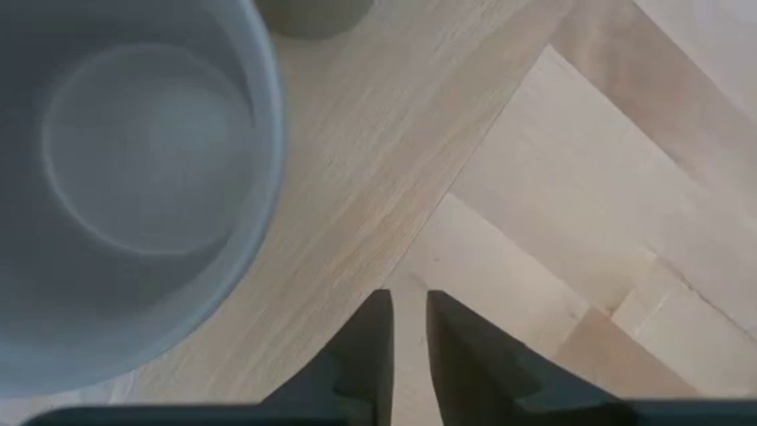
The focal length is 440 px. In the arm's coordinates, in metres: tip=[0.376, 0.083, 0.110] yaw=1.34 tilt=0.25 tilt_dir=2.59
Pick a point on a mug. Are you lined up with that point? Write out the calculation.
Mug: at (94, 174)
Where the gripper would land: (386, 263)
Gap right in the picture ≈ -0.113 m
Gap up in the picture ≈ 0.036 m
Picture right, in the arm's axes = (cos(yaw), sin(yaw)) = (cos(1.34), sin(1.34)) = (0.229, 0.973)
Picture up, in the arm's axes = (-sin(yaw), cos(yaw)) = (-0.973, 0.229)
Move = gap right × picture right + gap up × picture up = -0.113 × (0.229, 0.973) + 0.036 × (-0.973, 0.229) = (-0.061, -0.102) m
Goal = tip + move = (0.376, 0.083) + (-0.061, -0.102) = (0.315, -0.019) m
Length of the move = √((-0.061)² + (-0.102)²) = 0.119 m
Lined up (within 0.02 m)? 0.119 ≥ 0.02, so no
